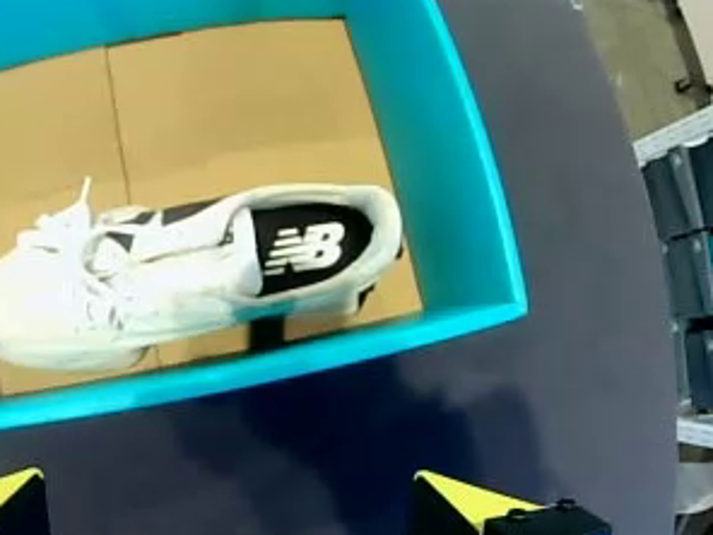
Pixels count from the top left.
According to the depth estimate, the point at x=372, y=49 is 0.388 metres from the camera.
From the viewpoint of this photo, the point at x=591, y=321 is 0.464 metres away.
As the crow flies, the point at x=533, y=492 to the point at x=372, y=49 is 0.412 metres.
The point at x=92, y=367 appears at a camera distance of 0.308 metres.
